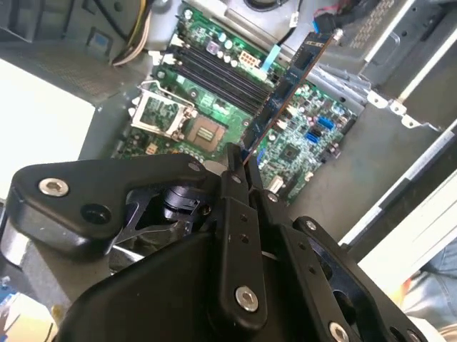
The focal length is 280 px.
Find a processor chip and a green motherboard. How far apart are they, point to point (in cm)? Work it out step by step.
Processor chip: pixel (207, 132), depth ≈ 36.4 cm
Green motherboard: pixel (205, 94), depth ≈ 34.4 cm
Difference in the image plane ≈ 4.3 cm
Depth difference = 36.4 − 34.4 = 2.0 cm
Total distance = √(difference in the image plane² + depth difference²) = √(4.3² + 2.0²) = 4.7 cm
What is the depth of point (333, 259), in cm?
10.0
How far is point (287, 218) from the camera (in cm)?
11.5
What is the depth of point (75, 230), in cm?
6.3
